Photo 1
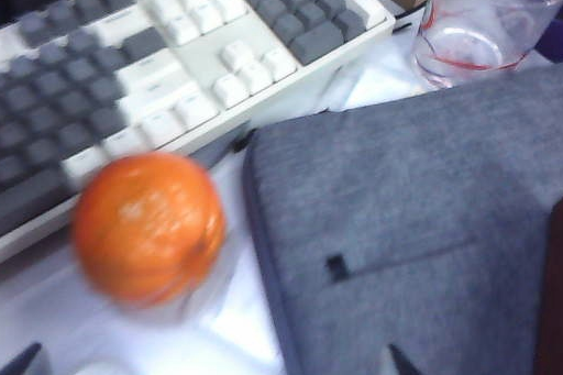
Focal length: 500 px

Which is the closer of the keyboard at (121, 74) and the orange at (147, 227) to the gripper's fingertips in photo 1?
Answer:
the orange
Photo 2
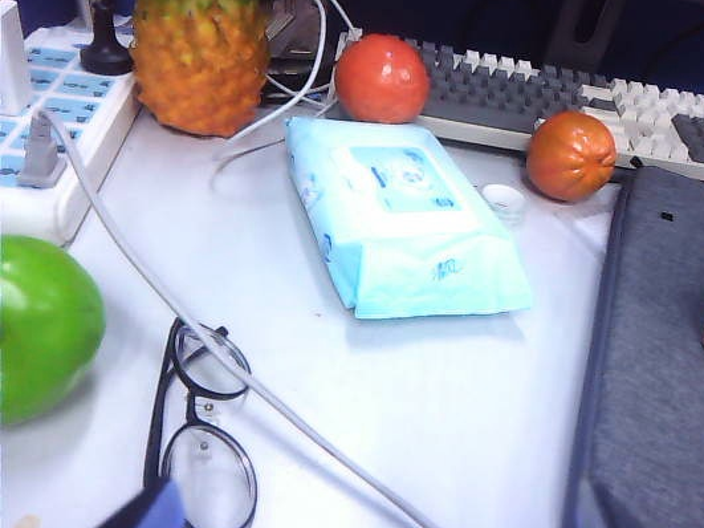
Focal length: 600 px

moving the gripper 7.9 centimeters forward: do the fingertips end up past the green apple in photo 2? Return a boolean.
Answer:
false
